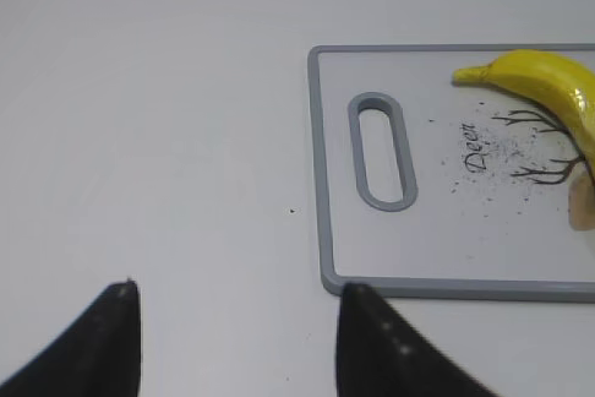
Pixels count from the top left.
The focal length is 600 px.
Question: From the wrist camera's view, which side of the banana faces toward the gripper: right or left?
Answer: left

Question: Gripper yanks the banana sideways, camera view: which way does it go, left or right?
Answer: left

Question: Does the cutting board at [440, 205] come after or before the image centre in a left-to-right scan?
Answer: after

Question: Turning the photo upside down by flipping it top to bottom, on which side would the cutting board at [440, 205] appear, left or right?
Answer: right

